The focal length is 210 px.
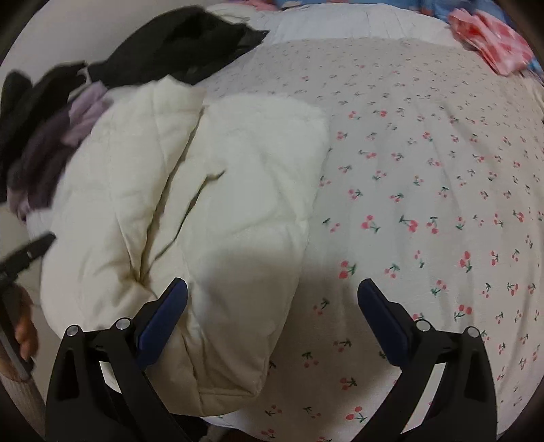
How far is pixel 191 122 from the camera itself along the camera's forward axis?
0.546 ft

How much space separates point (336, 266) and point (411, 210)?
0.084 m

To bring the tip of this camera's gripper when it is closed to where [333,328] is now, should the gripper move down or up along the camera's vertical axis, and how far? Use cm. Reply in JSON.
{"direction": "down", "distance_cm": 3.9}

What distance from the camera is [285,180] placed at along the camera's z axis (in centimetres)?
14.7

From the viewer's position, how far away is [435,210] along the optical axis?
145mm

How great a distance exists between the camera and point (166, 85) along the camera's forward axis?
5.63 inches

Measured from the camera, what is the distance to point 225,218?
0.403 ft

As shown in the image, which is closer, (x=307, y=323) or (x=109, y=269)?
(x=109, y=269)

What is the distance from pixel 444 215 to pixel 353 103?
18.4cm

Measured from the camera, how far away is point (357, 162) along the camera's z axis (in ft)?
0.625

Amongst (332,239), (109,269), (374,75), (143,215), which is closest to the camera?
(109,269)

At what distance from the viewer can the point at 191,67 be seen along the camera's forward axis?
1.320 feet

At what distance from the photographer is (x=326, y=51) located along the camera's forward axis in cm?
33.7

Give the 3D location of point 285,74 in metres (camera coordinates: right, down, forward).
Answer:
(0.028, -0.267, 0.312)

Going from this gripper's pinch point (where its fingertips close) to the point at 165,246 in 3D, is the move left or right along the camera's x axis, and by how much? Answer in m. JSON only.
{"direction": "left", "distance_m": 0.075}

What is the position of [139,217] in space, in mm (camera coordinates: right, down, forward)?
(-89, -3, 122)

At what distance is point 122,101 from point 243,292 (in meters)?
0.199

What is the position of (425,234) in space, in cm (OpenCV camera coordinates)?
(12.9, 1.1, 14.0)

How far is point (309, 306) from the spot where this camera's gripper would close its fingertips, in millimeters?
40

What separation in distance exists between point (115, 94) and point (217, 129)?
0.508 meters

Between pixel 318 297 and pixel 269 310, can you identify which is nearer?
pixel 269 310

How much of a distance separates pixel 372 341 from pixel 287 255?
3.51 inches

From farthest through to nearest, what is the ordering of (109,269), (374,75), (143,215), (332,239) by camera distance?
(374,75), (332,239), (143,215), (109,269)

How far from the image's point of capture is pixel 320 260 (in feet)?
0.518

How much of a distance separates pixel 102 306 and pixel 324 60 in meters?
0.474

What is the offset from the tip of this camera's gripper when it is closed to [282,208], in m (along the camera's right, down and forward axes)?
(0.006, -0.045, 0.004)

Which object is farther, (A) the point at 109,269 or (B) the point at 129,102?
(B) the point at 129,102
